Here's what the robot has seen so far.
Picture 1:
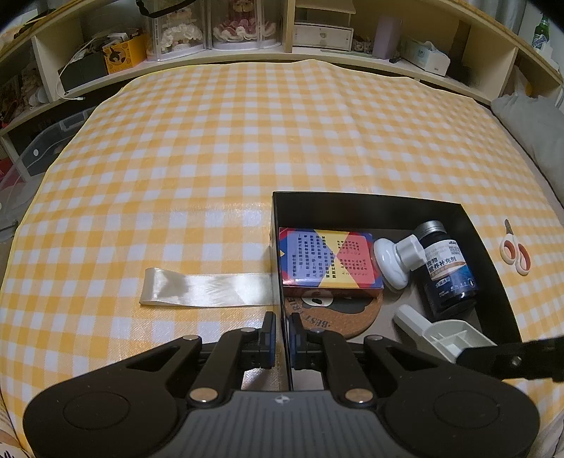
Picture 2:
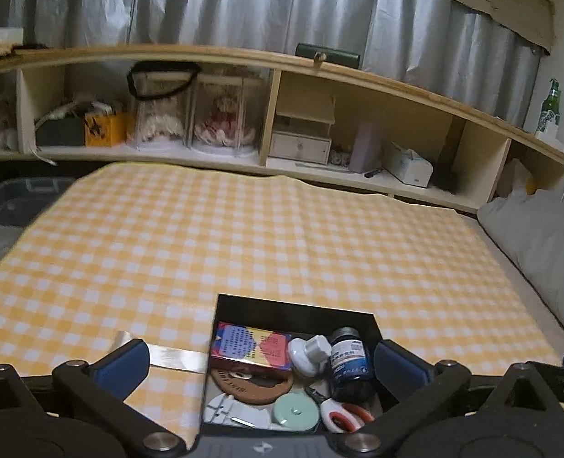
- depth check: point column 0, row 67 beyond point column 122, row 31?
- no
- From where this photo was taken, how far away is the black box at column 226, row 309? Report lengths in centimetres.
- Depth: 39.6 cm.
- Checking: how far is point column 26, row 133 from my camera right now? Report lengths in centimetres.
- The depth is 74.5 cm.
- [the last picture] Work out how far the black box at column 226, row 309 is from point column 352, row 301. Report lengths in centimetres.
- Somewhere around 22.4 cm.
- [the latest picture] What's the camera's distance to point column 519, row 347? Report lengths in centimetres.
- Depth: 48.1 cm.
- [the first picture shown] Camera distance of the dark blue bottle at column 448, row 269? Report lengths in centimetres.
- Its depth is about 19.9 cm.
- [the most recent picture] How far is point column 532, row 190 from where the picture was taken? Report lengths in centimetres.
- The camera is 100.0 cm from point column 532, row 190.
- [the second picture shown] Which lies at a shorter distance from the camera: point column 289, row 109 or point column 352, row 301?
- point column 352, row 301
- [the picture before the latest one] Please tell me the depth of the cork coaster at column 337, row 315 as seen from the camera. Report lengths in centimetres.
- I'd estimate 21.2 cm.
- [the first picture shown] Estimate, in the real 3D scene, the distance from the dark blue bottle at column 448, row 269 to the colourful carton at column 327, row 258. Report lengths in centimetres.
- Somewhere around 11.1 cm.
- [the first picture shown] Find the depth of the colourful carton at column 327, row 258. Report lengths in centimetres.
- Close to 21.9 cm.
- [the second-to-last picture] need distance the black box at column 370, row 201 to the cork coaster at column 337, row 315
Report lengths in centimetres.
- I get 10.3 cm.
